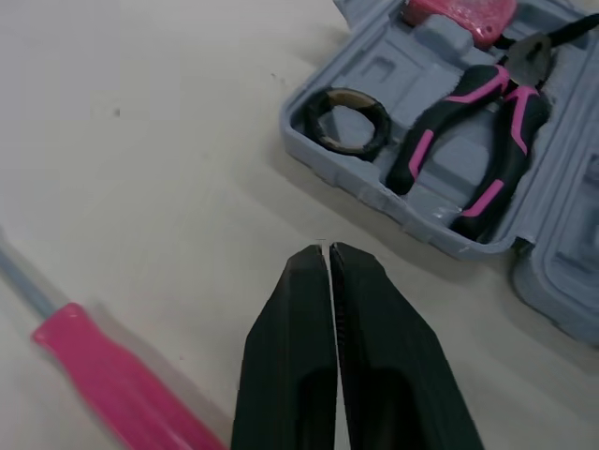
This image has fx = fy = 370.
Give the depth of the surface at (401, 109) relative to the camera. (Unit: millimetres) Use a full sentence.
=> The range from the camera to the surface at (401, 109) is 182 millimetres.
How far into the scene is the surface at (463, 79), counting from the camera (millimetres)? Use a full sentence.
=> The distance from the camera to the surface at (463, 79) is 196 millimetres.
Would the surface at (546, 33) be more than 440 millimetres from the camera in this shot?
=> no
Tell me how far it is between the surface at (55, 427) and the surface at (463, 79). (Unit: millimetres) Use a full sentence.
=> A string stretched from the surface at (55, 427) to the surface at (463, 79) would measure 237 millimetres.
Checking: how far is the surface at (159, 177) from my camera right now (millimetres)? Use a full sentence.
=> Looking through the camera, the surface at (159, 177) is about 168 millimetres away.
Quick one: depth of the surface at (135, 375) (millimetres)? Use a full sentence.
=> The camera sees the surface at (135, 375) at a depth of 127 millimetres.
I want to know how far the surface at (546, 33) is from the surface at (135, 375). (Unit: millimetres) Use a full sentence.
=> Measured in 3D, the distance from the surface at (546, 33) to the surface at (135, 375) is 301 millimetres.
